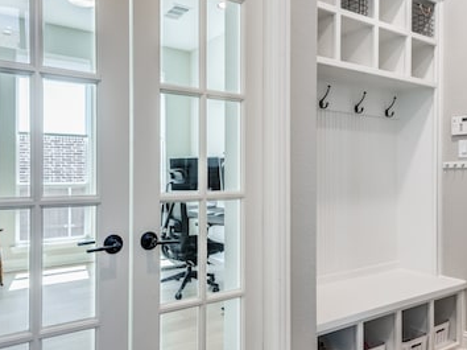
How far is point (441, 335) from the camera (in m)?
2.541
